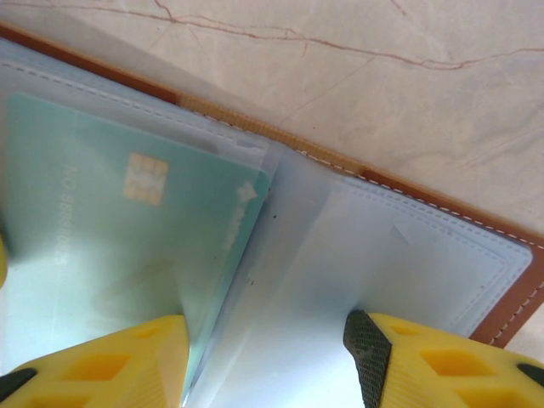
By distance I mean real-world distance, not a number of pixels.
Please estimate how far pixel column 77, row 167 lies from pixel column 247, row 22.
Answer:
4.7 cm.
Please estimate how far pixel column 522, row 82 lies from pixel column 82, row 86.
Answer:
9.0 cm.
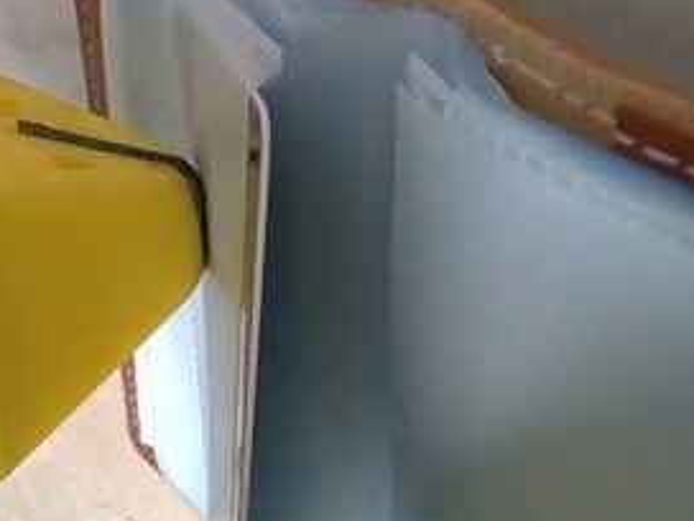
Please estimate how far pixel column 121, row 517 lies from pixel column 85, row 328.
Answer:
12.9 cm.
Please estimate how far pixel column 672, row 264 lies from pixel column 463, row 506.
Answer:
3.5 cm.
